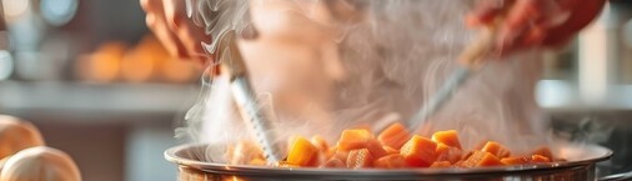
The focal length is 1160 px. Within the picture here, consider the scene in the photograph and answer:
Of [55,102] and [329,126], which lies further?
[55,102]

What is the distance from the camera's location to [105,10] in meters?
4.27

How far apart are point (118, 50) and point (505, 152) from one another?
293 centimetres

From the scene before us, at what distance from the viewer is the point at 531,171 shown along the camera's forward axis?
891mm

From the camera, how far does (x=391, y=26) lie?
189 centimetres

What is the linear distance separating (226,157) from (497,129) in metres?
0.73

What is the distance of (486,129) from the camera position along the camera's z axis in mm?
1685

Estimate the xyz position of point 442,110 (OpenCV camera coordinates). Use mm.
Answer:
(172, 27, 1569)

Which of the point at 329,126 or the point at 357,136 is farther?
the point at 329,126

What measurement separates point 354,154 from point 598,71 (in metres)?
2.55

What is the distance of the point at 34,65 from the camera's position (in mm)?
3848

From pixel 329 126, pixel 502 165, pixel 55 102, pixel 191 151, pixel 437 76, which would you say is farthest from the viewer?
pixel 55 102

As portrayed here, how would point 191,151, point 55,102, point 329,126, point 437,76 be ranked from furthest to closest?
1. point 55,102
2. point 437,76
3. point 329,126
4. point 191,151

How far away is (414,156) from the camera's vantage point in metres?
0.98

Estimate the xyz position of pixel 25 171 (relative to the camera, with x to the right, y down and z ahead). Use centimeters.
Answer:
(-29, 8, 117)

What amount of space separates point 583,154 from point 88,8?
3.40 m

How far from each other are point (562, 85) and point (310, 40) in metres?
1.80

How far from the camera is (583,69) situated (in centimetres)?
345

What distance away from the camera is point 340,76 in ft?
6.28

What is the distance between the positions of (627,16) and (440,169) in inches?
126

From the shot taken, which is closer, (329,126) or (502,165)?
(502,165)

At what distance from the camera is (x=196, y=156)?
1.08 m

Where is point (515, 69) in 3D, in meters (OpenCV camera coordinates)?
(0.33, -0.04, 1.92)
